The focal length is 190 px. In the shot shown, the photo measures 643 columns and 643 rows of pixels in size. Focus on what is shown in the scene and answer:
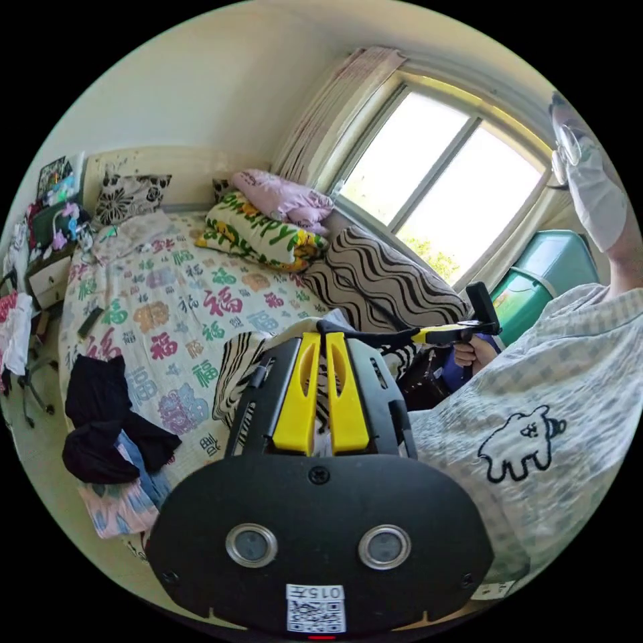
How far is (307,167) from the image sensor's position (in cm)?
137.8

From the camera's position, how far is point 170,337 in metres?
0.705

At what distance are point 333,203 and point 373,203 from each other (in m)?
0.403

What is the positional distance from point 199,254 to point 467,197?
214.3cm

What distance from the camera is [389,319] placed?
126.8cm

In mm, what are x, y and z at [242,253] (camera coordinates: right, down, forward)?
(-645, -588, 1314)

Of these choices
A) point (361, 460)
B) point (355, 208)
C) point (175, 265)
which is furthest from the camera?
point (355, 208)

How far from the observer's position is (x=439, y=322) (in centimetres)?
102.7

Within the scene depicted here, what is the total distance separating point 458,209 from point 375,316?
1.159 m

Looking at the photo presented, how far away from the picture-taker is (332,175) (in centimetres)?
148.0

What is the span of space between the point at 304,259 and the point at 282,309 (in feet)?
1.740

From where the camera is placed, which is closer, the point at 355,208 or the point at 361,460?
the point at 361,460

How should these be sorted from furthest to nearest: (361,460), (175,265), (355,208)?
(355,208)
(175,265)
(361,460)

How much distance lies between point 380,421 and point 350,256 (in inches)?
54.08

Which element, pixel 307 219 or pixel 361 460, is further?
pixel 307 219

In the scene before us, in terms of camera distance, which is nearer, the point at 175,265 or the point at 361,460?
the point at 361,460

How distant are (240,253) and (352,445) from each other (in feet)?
5.088

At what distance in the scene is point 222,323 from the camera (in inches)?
35.44

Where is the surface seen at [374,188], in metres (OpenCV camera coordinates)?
(0.474, -1.321, 1.439)

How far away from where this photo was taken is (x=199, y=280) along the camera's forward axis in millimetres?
990

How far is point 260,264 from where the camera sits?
1377mm

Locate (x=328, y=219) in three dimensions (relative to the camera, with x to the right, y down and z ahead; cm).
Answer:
(3.5, -96.0, 148.2)

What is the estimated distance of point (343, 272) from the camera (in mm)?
1359
